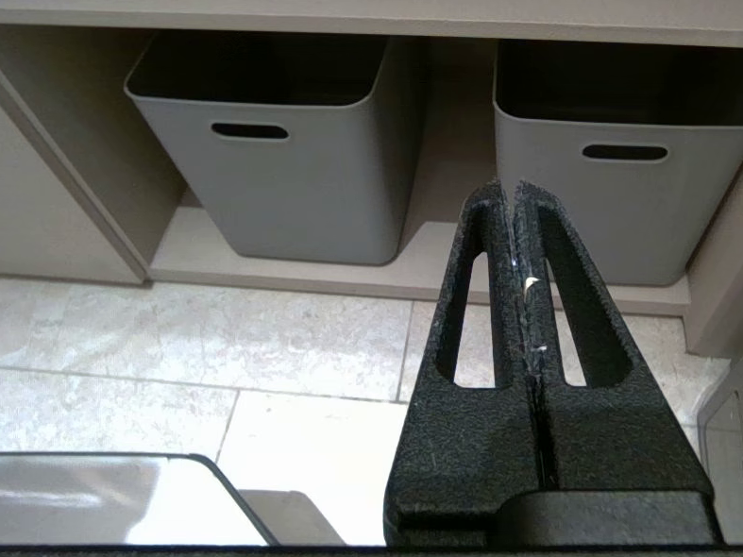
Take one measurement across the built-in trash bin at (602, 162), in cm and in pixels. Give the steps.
Real size ~ 22.9 cm
Edges: (496, 159), (736, 168)
Size in pixels = sqrt((736 - 496)**2 + (168 - 159)**2) = 240 px
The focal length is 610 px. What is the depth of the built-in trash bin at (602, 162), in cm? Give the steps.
Depth = focal length * real size / size in pixels = 610 * 22.9 / 240 = 58.2 cm
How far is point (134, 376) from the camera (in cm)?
76.9
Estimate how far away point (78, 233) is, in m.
0.740
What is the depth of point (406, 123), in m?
0.767
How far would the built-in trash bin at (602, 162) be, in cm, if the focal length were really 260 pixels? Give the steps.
Depth = focal length * real size / size in pixels = 260 * 22.9 / 240 = 24.8 cm
